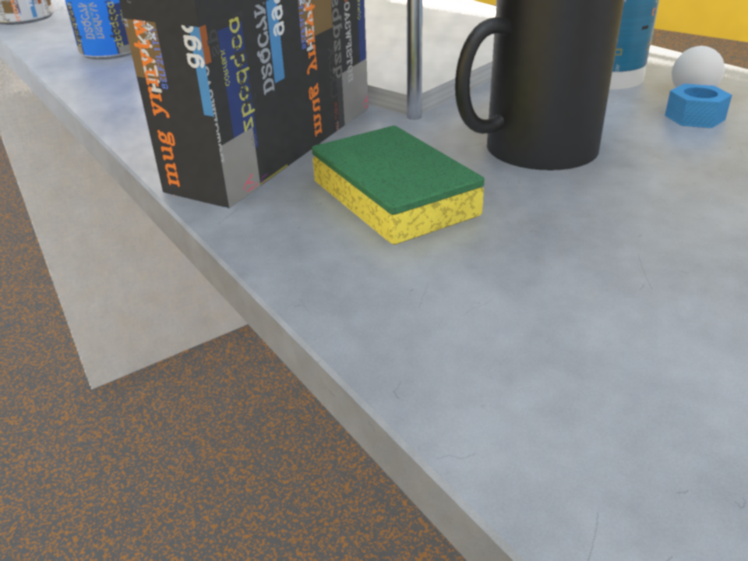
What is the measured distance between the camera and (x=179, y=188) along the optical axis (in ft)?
1.479

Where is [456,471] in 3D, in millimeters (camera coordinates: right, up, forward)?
(31, -72, 261)

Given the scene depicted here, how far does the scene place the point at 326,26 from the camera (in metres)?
0.491

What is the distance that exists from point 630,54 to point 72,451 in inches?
44.21

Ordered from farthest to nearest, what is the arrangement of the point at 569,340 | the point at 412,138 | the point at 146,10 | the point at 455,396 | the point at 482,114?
the point at 482,114 > the point at 412,138 > the point at 146,10 > the point at 569,340 > the point at 455,396

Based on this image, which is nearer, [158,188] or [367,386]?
[367,386]

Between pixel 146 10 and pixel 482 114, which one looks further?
pixel 482 114

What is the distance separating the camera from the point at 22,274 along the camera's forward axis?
173.3 cm

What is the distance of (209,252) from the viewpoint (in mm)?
400

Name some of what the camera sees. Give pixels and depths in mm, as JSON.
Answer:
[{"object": "mug", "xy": [544, 80], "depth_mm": 439}, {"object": "ball", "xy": [698, 67], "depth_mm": 554}]

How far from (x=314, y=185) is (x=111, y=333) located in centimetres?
101.3

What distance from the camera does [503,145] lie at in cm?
47.9

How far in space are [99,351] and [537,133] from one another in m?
1.123

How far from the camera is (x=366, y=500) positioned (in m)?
1.134

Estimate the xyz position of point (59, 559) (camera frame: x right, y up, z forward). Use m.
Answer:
(-0.484, -0.430, 1.061)

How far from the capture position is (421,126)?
54.4cm

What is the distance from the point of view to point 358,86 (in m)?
0.553

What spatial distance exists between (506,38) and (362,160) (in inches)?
4.82
